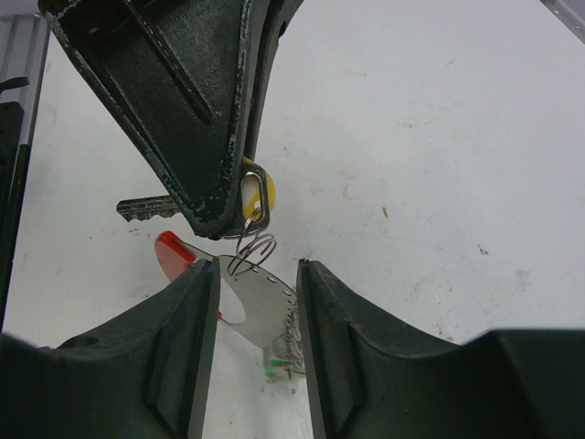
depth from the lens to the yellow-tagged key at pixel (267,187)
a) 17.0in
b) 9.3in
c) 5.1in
c
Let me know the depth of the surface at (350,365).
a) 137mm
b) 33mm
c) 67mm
c
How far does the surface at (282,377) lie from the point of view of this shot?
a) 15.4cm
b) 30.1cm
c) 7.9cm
b
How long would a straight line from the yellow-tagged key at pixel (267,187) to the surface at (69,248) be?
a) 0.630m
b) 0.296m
b
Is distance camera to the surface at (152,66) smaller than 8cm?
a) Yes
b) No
b
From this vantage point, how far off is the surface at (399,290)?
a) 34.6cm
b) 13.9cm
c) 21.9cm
a
